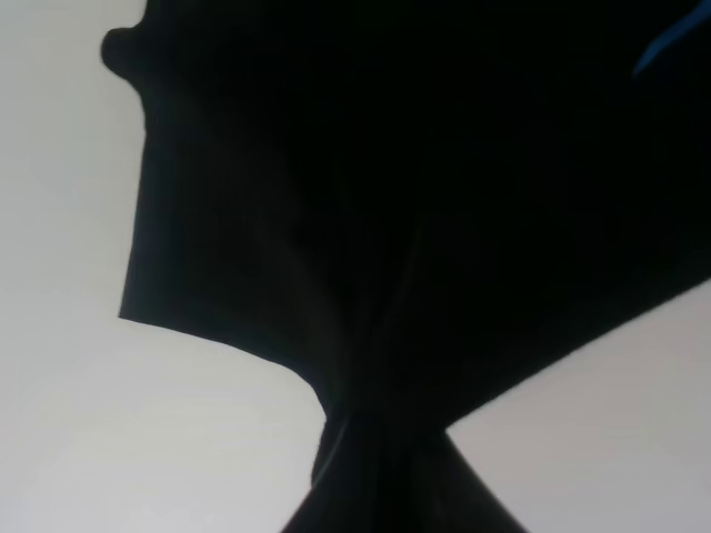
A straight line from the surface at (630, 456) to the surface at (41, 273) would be 26.7 centimetres long.
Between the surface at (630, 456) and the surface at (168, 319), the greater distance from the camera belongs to the surface at (168, 319).
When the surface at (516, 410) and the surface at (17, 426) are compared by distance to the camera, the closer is the surface at (516, 410).
